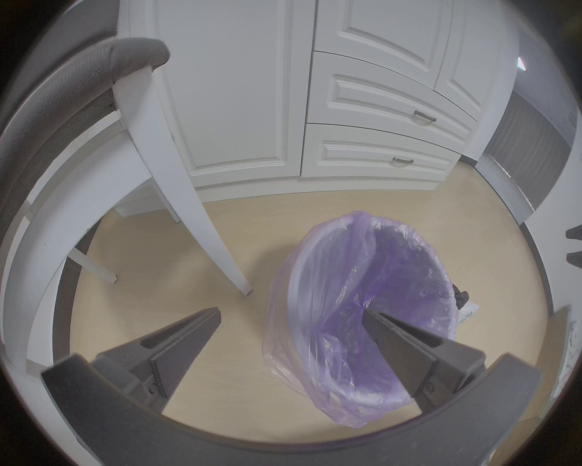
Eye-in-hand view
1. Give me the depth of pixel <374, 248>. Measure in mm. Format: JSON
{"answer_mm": 210}
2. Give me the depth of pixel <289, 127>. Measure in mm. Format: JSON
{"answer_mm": 370}
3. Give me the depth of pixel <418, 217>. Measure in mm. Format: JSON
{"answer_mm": 556}
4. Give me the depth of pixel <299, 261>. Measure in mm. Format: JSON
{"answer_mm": 172}
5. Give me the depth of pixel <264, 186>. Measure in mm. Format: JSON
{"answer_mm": 537}
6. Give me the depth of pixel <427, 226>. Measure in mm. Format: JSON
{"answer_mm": 530}
